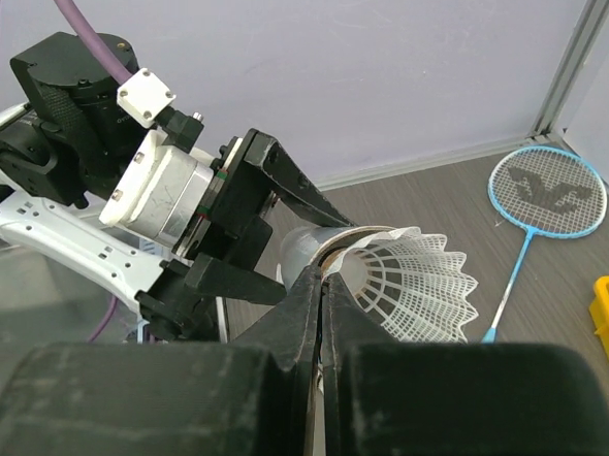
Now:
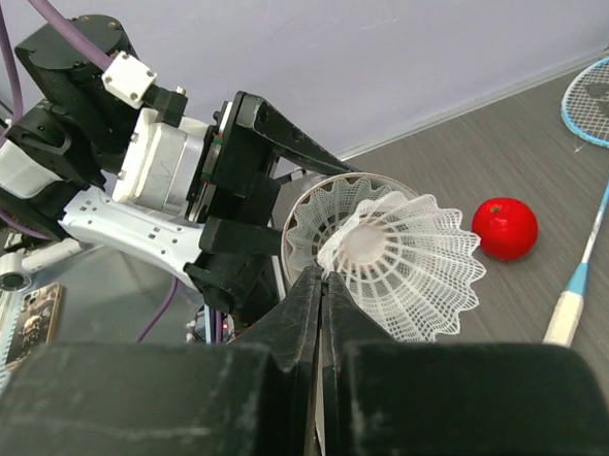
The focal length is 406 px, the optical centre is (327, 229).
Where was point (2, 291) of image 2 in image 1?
out of view
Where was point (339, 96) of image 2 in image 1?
[298, 136]
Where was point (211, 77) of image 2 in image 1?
[177, 98]
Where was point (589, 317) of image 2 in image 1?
hidden
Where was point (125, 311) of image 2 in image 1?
[44, 323]
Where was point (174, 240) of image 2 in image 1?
[128, 264]
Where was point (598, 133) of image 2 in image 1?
[514, 213]
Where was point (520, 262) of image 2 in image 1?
hidden
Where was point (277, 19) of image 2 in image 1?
[254, 57]
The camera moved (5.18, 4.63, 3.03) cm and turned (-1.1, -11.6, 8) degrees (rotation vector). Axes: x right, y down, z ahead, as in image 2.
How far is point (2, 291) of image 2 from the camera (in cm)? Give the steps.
In image 1: out of view, so can't triangulate
Estimated depth ~ 75.3 cm
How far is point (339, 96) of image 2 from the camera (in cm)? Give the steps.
In image 1: (298, 136)
Lens distortion: small
Corrected for the turn = (298, 136) rotated by (1.1, 11.6, -8) degrees = (367, 127)
Shift in y = 127 - 96 = 31 px
Pixels from centre = 127 - 229 = -102 px
Depth = (focal length * move down - pixels from centre * move ahead) / shift = (406 * 4.63 - (-102) * 3.03) / 31 = (1879.78 - (-309.06)) / 31 = 2188.84 / 31 = 70.6 cm
